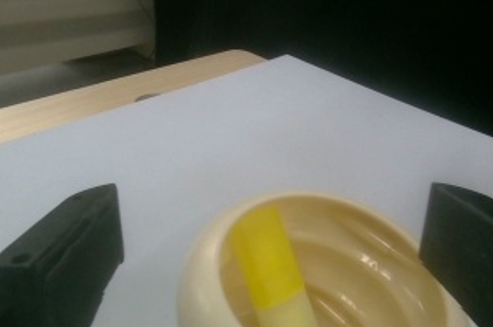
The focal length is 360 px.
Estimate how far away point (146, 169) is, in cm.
31.1
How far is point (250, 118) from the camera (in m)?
0.403
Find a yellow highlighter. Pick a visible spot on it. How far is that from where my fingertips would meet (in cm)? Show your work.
Where the fingertips would meet: pixel (267, 202), depth ~ 11.4 cm
Yellow highlighter: pixel (262, 248), depth ~ 14.7 cm
Forward = object depth - fingertip depth = 14.7 - 11.4 = 3.3 cm
Right of the fingertips ~ 0.1 cm
Down from the fingertips ~ 2.1 cm
Distance = sqrt(forward**2 + right**2 + down**2) = sqrt(3.3**2 + 0.1**2 + 2.1**2) = 3.9 cm
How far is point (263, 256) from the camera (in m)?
0.147
